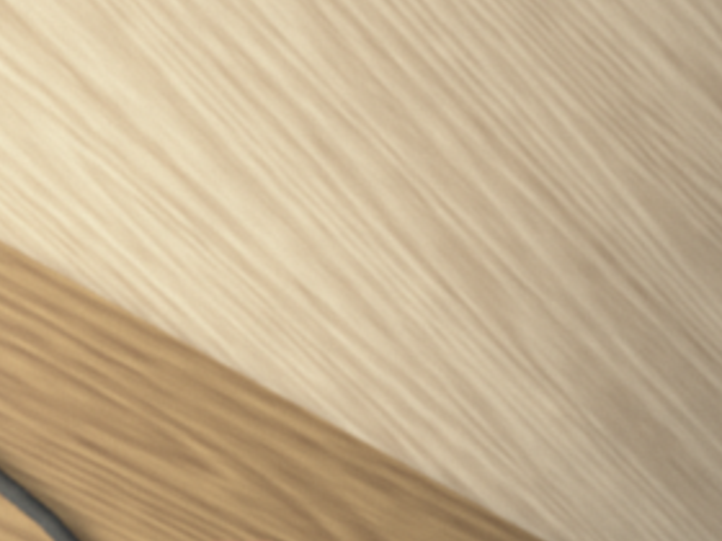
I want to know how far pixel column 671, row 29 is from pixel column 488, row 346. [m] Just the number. 0.117
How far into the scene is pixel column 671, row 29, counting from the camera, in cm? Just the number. 28.6
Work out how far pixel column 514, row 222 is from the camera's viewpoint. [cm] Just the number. 26.7
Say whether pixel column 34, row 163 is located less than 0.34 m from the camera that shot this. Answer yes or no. yes
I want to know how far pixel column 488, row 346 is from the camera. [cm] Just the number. 26.4
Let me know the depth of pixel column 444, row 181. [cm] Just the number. 25.9
